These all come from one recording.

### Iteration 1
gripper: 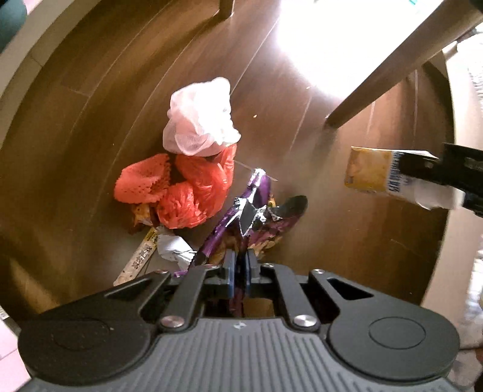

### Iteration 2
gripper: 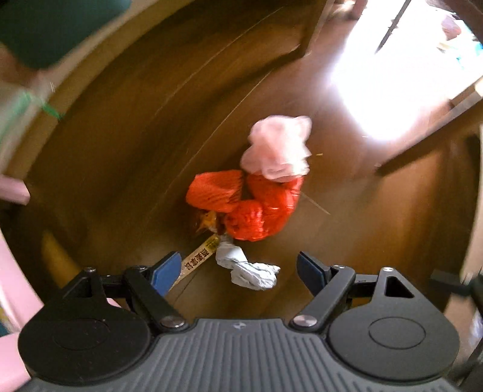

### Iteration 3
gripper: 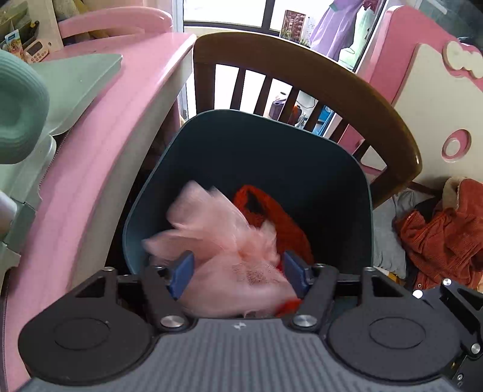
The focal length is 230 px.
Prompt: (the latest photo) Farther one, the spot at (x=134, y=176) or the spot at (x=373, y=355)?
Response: The spot at (x=134, y=176)

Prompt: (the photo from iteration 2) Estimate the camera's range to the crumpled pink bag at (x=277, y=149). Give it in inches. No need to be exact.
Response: ~13 inches

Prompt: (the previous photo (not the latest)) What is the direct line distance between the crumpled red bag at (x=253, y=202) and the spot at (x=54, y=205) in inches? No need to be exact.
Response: ~20 inches

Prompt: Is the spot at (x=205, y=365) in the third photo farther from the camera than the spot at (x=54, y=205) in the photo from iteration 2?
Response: No

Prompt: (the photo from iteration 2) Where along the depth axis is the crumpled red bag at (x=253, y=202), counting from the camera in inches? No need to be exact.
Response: ~15 inches

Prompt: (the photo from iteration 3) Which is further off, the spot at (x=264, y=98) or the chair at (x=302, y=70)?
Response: The spot at (x=264, y=98)

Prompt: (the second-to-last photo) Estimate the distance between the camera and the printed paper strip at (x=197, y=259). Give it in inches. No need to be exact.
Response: ~17 inches

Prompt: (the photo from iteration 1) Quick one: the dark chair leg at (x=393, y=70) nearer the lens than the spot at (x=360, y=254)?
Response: Yes

